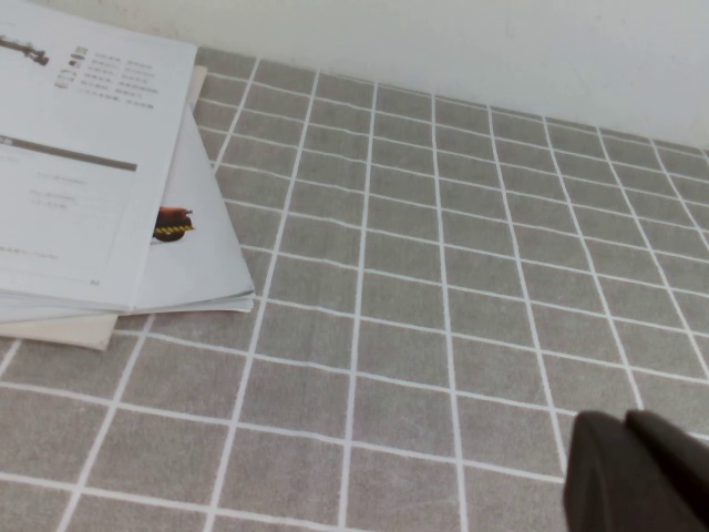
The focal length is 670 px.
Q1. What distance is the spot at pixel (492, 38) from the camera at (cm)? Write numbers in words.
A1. fifty-six centimetres

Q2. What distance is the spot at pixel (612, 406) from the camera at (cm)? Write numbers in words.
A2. thirty-four centimetres

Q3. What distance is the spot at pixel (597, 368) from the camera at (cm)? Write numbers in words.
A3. thirty-six centimetres

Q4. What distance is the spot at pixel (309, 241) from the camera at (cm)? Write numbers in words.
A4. thirty-nine centimetres

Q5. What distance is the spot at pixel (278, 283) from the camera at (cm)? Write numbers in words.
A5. thirty-six centimetres

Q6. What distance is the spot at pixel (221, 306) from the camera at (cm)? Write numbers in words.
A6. thirty-three centimetres

